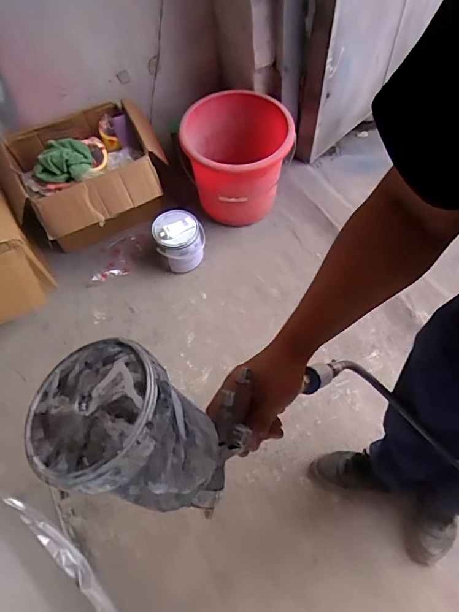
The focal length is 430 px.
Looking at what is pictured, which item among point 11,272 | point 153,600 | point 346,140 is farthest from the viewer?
point 346,140

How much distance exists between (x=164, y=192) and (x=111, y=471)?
1.348m

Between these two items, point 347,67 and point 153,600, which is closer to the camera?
point 153,600

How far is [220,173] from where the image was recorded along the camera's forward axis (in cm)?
142.2

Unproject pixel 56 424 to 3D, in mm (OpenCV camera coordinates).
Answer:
(-110, 75, 274)

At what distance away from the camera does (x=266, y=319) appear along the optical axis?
1563 millimetres

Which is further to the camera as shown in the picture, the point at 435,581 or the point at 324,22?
the point at 324,22

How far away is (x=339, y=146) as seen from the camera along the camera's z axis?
6.652ft

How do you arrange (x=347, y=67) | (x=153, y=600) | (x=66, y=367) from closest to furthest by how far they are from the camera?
(x=66, y=367) → (x=153, y=600) → (x=347, y=67)

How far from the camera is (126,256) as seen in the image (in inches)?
65.52

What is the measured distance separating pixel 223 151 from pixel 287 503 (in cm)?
131.5

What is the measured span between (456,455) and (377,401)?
60.2cm

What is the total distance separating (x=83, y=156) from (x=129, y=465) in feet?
4.431

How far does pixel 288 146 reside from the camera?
1420 mm

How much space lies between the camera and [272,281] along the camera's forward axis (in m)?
1.643

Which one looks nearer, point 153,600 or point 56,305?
point 153,600

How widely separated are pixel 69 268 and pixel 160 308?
0.370 m

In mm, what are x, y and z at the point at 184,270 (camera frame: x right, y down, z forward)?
(-165, -129, 1584)

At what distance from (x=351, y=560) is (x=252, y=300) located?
85.2 cm

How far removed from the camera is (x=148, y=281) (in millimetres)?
1629

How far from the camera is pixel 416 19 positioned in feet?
5.574

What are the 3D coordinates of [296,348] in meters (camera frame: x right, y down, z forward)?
(0.074, 0.046, 0.474)

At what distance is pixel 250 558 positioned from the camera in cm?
108.9
